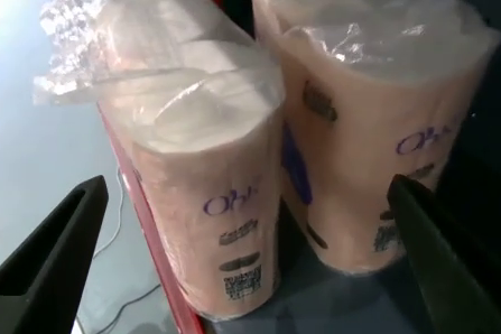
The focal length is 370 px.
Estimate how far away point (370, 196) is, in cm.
21.2
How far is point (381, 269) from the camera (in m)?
0.290
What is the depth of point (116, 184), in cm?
159.3
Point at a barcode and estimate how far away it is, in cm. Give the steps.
Position in the image: (242, 284)
Endpoints: (225, 291), (260, 278)
Span in the image = sqrt((260 - 225)**2 + (291 - 278)**2) = 37 px
Physical span ~ 2.6 cm
Distance = focal length * physical span / span in the image = 370 * 2.6 / 37 = 26.0 cm
